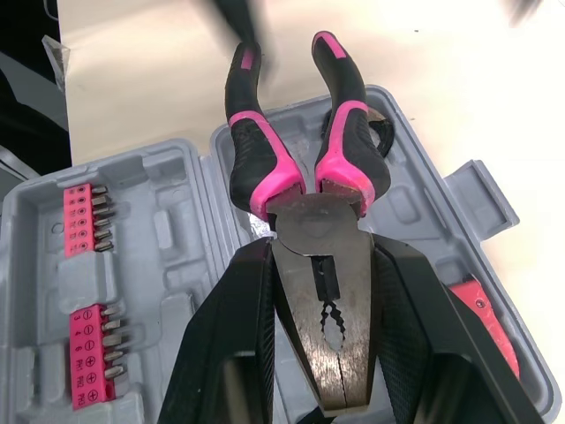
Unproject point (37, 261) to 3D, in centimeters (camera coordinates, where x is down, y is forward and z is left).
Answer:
(2.8, 20.4, 14.7)

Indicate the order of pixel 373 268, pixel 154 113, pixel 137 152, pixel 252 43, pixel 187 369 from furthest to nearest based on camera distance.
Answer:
pixel 154 113
pixel 137 152
pixel 252 43
pixel 373 268
pixel 187 369

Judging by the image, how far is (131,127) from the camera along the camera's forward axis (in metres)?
0.25

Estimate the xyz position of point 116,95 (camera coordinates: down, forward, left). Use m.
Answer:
(-0.092, 0.268, 0.131)

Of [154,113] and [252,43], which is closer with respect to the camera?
[252,43]

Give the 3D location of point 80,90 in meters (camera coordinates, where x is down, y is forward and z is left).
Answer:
(-0.099, 0.273, 0.163)

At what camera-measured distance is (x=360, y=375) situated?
0.07 meters

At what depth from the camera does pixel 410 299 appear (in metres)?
0.06

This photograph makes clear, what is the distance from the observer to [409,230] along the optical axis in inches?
7.62

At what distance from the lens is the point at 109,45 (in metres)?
0.29

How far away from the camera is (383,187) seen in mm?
102

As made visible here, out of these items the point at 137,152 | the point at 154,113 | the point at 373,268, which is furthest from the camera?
the point at 154,113

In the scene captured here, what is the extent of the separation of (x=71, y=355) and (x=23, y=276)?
0.06 metres

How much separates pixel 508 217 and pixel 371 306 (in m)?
0.13

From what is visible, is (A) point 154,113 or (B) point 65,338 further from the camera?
(A) point 154,113

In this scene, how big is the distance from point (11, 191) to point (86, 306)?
9.4 cm

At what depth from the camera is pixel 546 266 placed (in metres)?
0.19

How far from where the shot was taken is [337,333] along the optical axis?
2.85 inches

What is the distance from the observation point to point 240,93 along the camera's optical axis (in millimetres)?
131

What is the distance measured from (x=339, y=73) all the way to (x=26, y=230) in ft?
0.66

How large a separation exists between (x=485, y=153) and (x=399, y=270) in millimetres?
195

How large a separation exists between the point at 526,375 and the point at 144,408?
0.18 metres

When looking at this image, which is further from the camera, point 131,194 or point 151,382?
point 131,194
